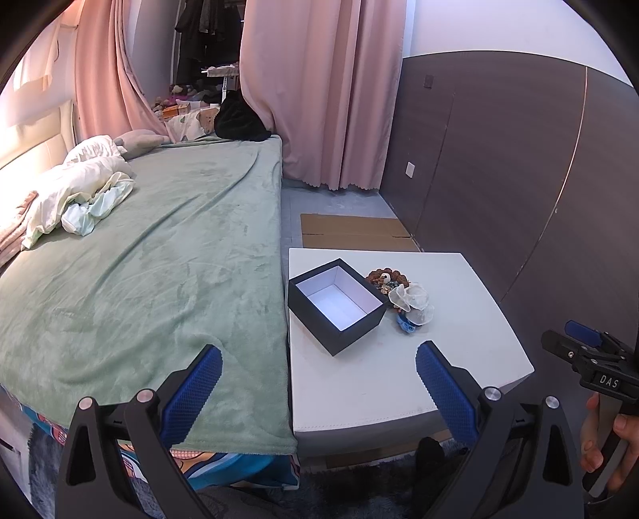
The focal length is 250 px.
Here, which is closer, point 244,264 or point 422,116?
point 244,264

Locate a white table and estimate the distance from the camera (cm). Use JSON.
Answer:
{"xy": [399, 370], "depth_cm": 33.2}

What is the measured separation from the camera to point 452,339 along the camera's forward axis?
37.9 centimetres

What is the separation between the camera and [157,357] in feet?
0.98

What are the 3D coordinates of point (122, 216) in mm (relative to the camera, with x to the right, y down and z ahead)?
(-656, -190, 602)

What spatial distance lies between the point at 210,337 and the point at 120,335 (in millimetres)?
175

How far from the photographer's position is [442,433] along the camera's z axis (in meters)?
0.61

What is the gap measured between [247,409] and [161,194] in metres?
0.81

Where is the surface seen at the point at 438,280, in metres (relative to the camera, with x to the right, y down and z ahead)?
(0.262, 0.017, 0.500)

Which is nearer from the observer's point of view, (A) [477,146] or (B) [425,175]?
(A) [477,146]

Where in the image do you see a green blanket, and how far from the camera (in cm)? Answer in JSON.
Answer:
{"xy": [139, 258], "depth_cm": 45.2}

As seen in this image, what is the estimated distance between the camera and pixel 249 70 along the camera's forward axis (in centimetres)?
108.7

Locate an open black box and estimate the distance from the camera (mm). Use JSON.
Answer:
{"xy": [338, 305], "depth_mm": 420}

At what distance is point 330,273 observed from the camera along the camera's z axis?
0.42 metres

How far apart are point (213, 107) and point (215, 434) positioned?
78.90 inches

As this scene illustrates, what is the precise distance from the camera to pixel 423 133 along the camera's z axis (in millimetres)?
1226

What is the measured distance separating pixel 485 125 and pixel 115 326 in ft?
4.49

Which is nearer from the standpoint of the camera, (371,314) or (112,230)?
(371,314)

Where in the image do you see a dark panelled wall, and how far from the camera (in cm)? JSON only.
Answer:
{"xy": [499, 179], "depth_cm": 73.4}

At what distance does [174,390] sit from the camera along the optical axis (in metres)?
0.07

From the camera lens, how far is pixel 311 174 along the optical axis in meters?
1.78
